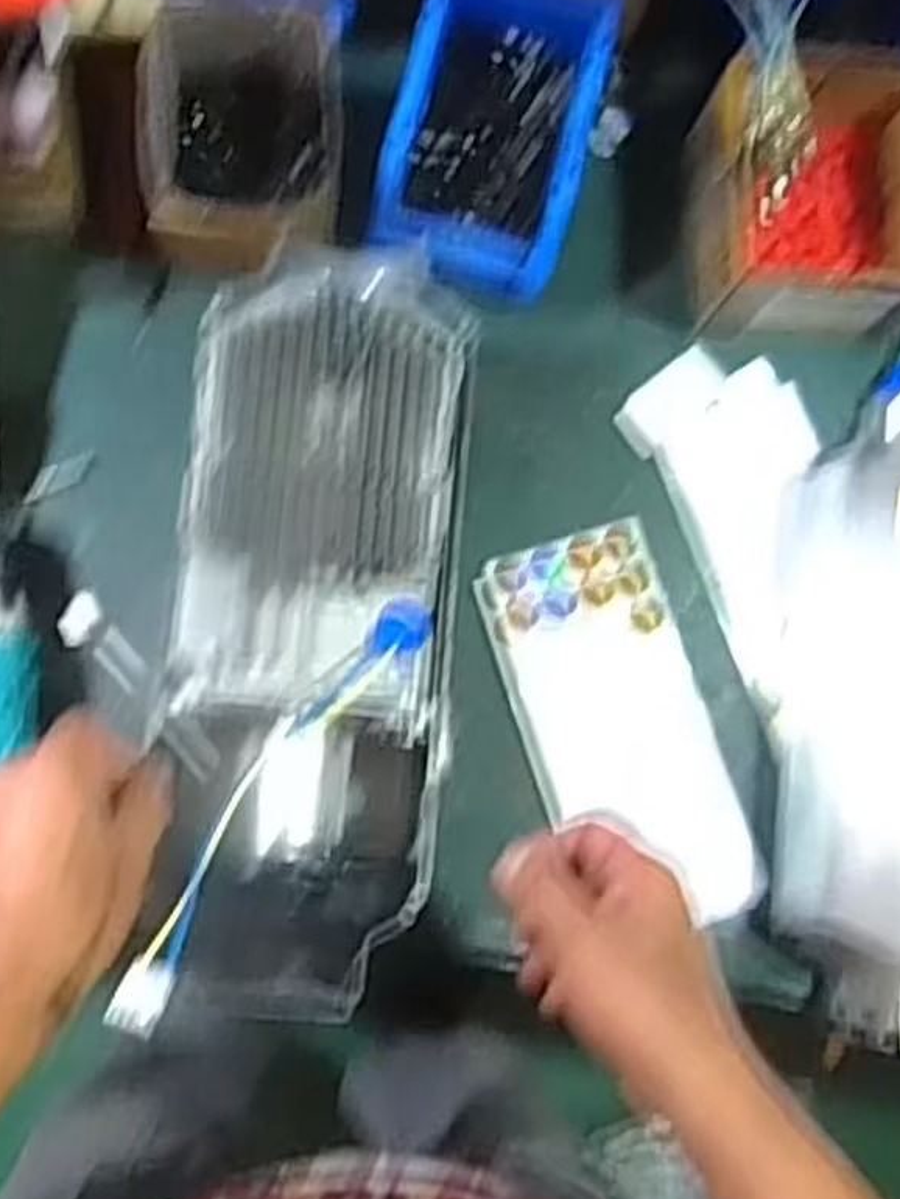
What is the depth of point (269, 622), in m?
0.530
